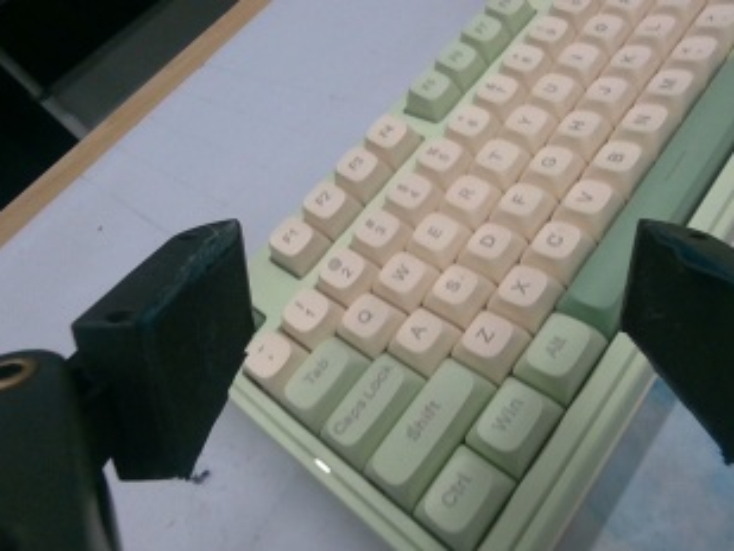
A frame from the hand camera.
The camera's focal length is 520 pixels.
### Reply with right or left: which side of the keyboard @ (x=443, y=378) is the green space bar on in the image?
right

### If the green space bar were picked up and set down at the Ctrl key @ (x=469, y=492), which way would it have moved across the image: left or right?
left

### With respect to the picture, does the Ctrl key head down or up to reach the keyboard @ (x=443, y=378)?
up

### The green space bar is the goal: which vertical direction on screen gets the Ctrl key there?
up

